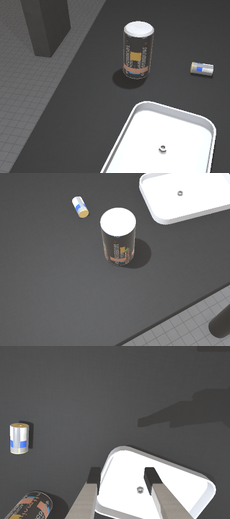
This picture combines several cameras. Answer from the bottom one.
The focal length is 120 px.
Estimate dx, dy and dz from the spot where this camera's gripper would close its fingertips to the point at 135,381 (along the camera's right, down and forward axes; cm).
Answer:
(2.8, -12.2, 9.1)

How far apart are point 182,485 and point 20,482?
0.35m

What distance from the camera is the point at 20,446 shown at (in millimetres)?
211

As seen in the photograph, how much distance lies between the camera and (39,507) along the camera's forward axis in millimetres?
238

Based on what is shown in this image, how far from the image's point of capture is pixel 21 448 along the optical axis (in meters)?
0.21

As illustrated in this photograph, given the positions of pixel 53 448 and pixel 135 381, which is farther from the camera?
pixel 53 448

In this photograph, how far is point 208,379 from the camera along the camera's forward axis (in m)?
0.20

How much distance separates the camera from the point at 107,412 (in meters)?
0.22

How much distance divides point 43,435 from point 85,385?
0.409 ft

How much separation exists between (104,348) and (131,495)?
0.28m

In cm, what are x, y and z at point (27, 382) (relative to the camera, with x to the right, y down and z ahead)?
(-14.8, -8.4, 20.2)

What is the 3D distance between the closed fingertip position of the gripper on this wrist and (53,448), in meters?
0.18

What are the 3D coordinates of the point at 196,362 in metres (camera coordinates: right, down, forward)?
(0.130, -0.112, 0.192)

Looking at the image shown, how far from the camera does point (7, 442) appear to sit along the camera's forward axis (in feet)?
0.77

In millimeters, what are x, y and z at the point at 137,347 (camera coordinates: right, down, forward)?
(35, -132, 187)

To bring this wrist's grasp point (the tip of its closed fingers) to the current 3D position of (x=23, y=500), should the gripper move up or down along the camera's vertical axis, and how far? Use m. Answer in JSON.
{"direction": "down", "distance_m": 0.100}

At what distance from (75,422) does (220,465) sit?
0.30 meters

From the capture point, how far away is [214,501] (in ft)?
0.90

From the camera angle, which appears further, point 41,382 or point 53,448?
point 53,448

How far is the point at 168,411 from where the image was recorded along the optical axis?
0.21m

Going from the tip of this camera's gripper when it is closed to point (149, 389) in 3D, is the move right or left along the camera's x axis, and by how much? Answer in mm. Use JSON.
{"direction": "right", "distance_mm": 52}

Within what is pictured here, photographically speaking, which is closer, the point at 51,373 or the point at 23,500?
the point at 51,373

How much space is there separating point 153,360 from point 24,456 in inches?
11.83

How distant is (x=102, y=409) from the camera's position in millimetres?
214

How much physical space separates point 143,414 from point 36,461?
0.23 m
